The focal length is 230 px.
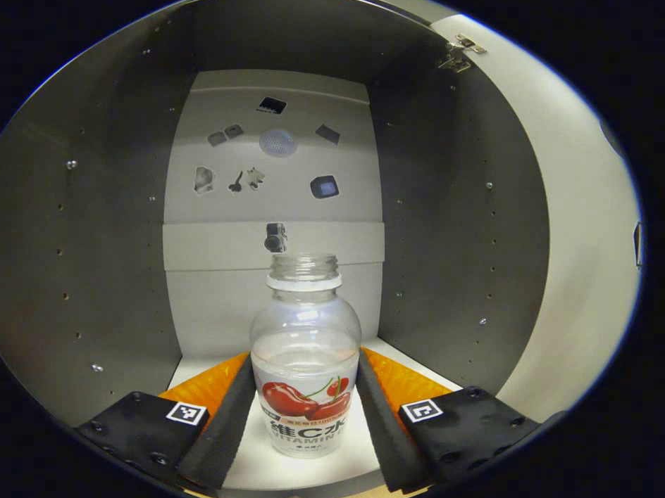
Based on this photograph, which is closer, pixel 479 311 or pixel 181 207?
pixel 479 311

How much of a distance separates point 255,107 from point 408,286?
413 millimetres

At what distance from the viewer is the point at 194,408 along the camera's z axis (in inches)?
2.22

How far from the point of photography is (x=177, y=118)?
242 mm

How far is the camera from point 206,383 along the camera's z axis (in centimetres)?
8.4

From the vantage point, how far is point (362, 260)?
359 mm

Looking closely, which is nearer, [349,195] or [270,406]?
[270,406]

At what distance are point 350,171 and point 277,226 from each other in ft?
0.534

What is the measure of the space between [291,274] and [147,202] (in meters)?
0.234

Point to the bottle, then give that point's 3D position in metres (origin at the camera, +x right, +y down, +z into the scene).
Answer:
[304, 361], at (-0.012, 0.063, 0.097)

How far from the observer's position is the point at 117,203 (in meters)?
0.135

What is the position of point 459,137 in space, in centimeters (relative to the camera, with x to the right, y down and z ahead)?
(15.2, -14.4, 20.0)

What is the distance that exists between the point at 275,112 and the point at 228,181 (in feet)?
0.546

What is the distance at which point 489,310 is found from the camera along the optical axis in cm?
18.1

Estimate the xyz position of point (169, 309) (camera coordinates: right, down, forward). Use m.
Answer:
(-0.231, 0.099, 0.251)

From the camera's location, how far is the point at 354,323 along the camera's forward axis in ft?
0.397

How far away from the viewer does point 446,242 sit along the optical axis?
24.6cm

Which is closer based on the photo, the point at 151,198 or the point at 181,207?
the point at 151,198
